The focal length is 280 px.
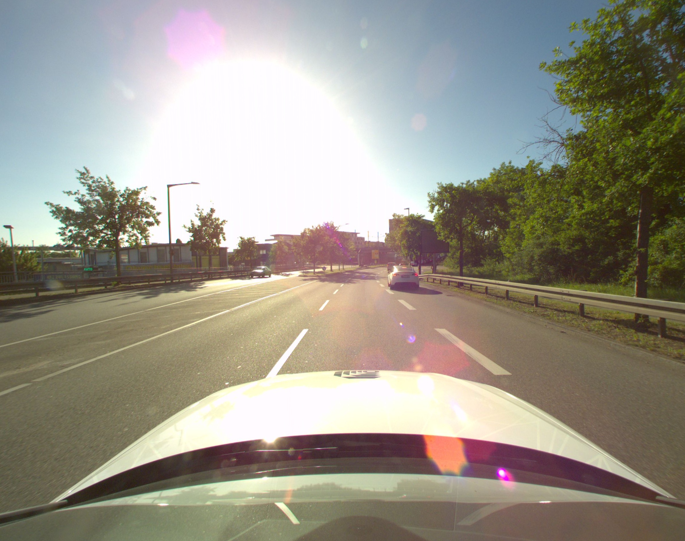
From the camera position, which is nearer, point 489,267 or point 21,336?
point 21,336

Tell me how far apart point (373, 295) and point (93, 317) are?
1131 cm

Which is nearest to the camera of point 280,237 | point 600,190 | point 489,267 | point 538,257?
point 600,190

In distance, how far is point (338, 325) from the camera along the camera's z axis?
7.42m

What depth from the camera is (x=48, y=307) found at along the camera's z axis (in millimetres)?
11661

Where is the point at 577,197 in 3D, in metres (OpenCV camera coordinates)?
(6.38, -1.96, 7.25)

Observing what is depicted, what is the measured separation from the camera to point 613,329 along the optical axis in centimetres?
570

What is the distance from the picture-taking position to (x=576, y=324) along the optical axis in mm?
6343

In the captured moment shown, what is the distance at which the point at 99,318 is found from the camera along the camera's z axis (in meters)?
9.07

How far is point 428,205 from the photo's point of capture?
59.3 feet

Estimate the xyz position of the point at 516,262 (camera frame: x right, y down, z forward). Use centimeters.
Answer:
(1200, -53, 1866)

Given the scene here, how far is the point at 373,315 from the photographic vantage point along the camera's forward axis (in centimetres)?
909

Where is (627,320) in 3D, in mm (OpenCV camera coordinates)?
(6458, 1113, 6043)

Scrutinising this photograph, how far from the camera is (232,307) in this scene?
1084cm

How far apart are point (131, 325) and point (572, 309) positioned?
12.7 metres

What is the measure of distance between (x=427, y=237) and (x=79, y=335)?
2368 cm

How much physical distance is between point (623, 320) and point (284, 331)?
7.85 metres

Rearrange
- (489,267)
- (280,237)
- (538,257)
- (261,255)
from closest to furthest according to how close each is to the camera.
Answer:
(538,257) < (489,267) < (280,237) < (261,255)

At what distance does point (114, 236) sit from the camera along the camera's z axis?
19.1m

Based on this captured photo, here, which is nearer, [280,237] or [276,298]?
[276,298]

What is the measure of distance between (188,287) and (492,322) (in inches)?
830

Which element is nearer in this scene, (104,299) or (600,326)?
(600,326)

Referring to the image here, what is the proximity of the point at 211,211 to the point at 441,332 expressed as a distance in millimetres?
30938
